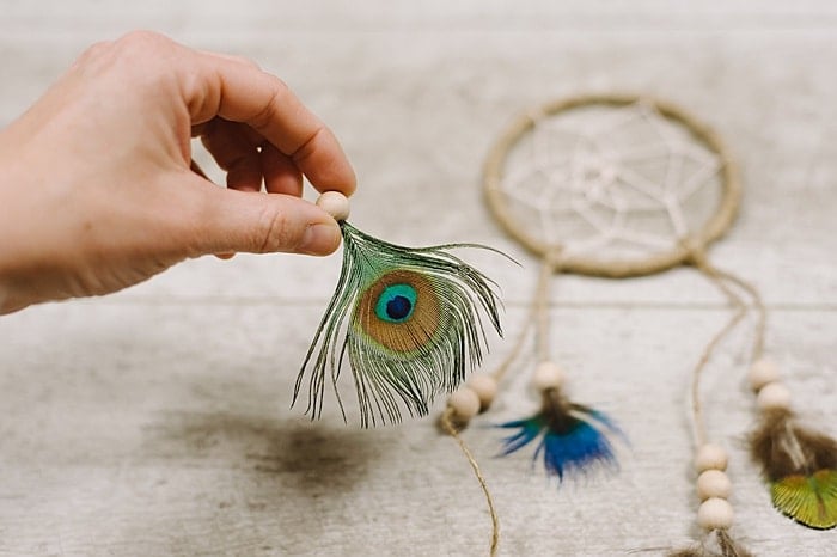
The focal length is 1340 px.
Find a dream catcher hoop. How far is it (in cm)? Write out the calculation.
Position in the image: (611, 182)
Edges: (484, 175), (740, 189)
Size in the image = sqrt((740 - 484)**2 + (189 - 175)**2) = 256 px
Real size ~ 13.3 cm
Distance = focal length * real size / size in the image = 1340 * 13.3 / 256 = 69.6 cm
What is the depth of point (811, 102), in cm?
72.3
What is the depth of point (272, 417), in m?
0.612
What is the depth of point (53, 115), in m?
0.511
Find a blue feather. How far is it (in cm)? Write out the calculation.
Position in the image: (566, 436)
Edges: (499, 426), (624, 439)
Size in the image = sqrt((624 - 499)**2 + (439 - 426)**2) = 126 px
Real size ~ 5.6 cm
Distance = focal length * real size / size in the image = 1340 * 5.6 / 126 = 59.6 cm
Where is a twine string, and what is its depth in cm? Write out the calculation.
Position in the image: (715, 341)
Edges: (698, 446), (703, 248)
Size in the image = sqrt((703 - 698)**2 + (446 - 248)**2) = 198 px
Real size ~ 9.6 cm
Distance = focal length * real size / size in the image = 1340 * 9.6 / 198 = 65.0 cm
